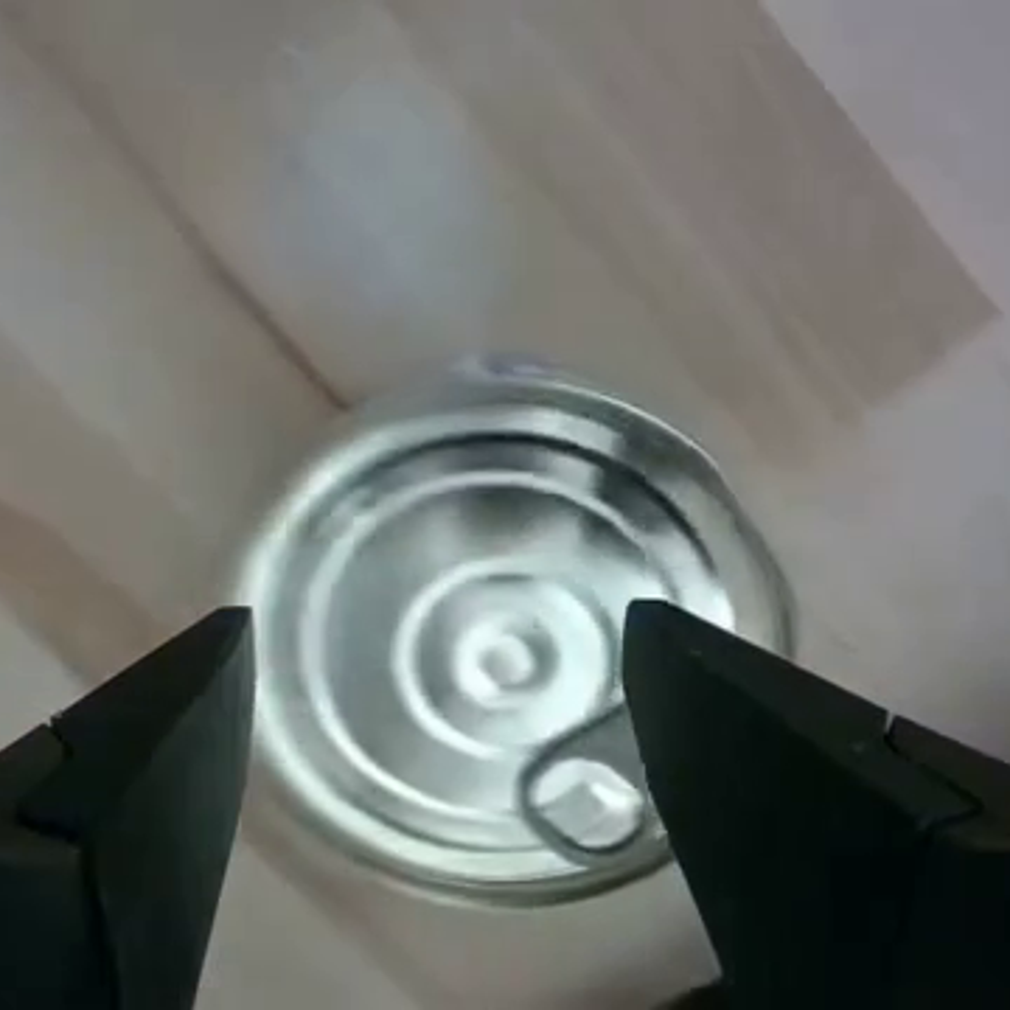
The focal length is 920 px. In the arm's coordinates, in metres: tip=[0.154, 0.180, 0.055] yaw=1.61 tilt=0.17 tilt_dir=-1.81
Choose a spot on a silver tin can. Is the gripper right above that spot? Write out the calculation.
Silver tin can: pixel (503, 506)
Going straight down, the gripper lands at: (482, 501)
Error right in the image ≈ 0.004 m
Error up in the image ≈ 0.000 m
Image right, in the arm's axes = (cos(yaw), sin(yaw)) = (cos(1.61), sin(1.61)) = (-0.039, 0.999)
Image up, in the arm's axes = (-sin(yaw), cos(yaw)) = (-0.999, -0.039)
Move = error right × image right + error up × image up = 0.004 × (-0.039, 0.999) + 0.000 × (-0.999, -0.039) = (0.000, 0.004) m
New position = tip + move = (0.154, 0.180) + (0.000, 0.004) = (0.154, 0.184) m
Length of the move = √(0.000² + 0.004²) = 0.004 m
Lined up (within 0.02 m)? 0.004 < 0.02, so yes
